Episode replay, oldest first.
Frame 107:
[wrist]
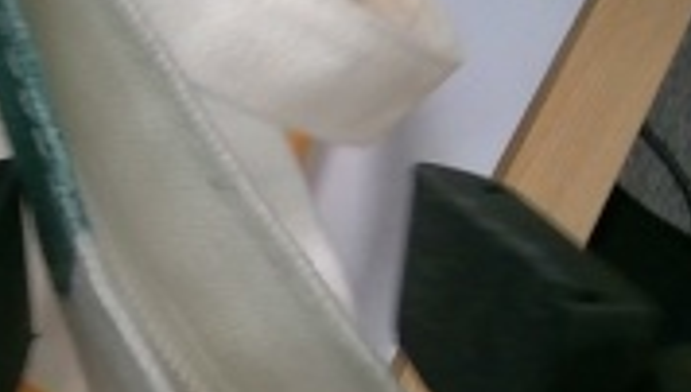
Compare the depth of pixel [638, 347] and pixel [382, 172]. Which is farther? The more distant is pixel [382, 172].
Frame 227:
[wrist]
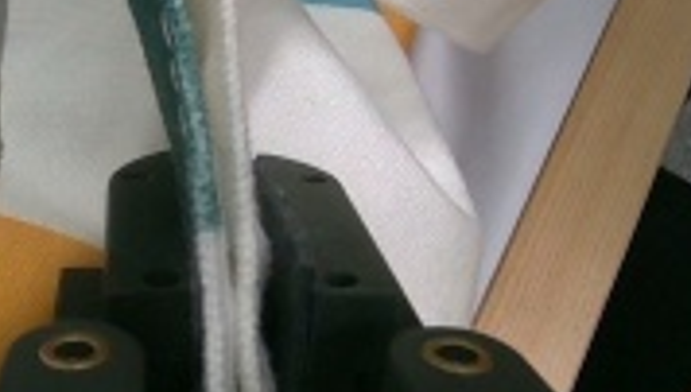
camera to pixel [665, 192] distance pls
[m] Looks like 0.388 m.
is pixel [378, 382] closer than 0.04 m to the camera No
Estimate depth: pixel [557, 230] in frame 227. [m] 0.242 m.
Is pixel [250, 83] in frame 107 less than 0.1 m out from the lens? No
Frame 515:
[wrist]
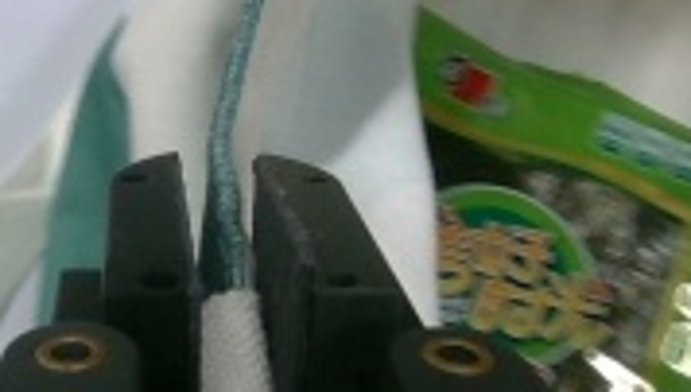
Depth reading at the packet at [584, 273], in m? Roughly 0.233 m.
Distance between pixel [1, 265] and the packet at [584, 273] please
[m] The distance is about 0.154 m.
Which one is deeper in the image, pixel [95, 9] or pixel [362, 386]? The farther one is pixel [95, 9].
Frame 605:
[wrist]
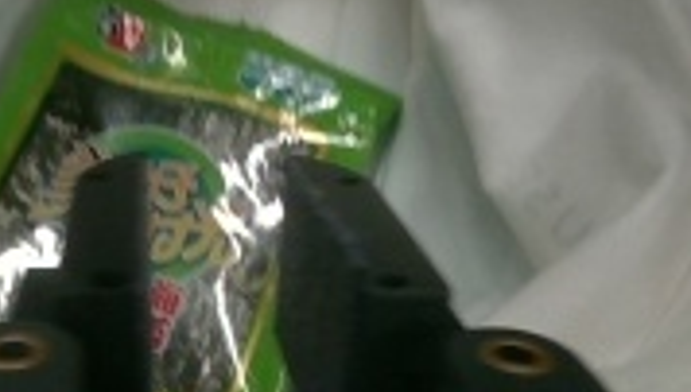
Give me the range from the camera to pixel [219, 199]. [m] Around 0.234 m.
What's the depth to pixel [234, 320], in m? 0.217 m.
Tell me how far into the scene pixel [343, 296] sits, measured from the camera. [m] Pixel [343, 296] sits about 0.086 m away.
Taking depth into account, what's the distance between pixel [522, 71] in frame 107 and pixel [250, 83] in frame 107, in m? About 0.107 m.
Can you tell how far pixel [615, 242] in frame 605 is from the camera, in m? 0.202 m.
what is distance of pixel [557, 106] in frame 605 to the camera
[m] Depth: 0.235 m.
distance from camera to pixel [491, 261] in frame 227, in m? Pixel [491, 261] in frame 227 sits about 0.221 m away.
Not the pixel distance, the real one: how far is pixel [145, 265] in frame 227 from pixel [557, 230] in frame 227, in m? Close to 0.174 m.
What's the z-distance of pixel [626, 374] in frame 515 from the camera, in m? Around 0.222 m.
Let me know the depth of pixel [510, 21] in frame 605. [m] Around 0.240 m.
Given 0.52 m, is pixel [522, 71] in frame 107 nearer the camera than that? Yes
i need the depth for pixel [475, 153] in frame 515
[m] Roughly 0.242 m.
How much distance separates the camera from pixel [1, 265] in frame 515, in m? Pixel [1, 265] in frame 515 sits about 0.220 m away.
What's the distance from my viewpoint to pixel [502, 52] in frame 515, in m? Its depth is about 0.258 m.
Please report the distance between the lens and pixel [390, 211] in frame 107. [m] That's 0.230 m.
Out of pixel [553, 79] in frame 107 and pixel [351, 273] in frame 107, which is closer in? Pixel [351, 273] in frame 107 sits closer.
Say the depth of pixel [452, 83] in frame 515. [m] It's about 0.248 m away.
